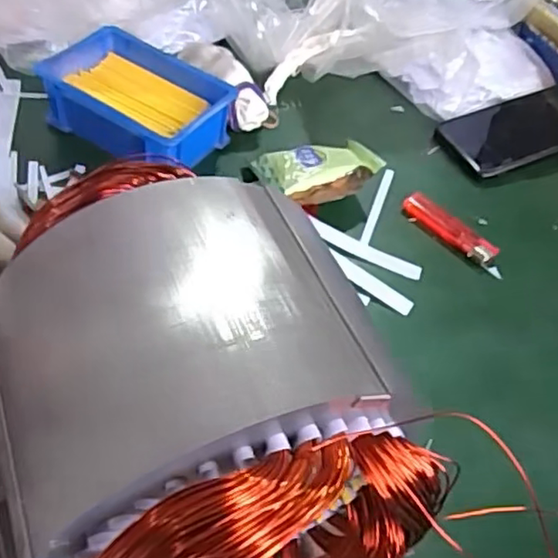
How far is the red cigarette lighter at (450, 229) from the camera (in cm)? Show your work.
Edge pixels: (402, 201), (498, 272)
Actual span ~ 9.7 cm
Apparent span = sqrt((498 - 402)**2 + (272 - 201)**2) = 119 px
Focal length ~ 620 px
Distance from the camera = focal length * actual span / apparent span = 620 * 9.7 / 119 = 50.5 cm
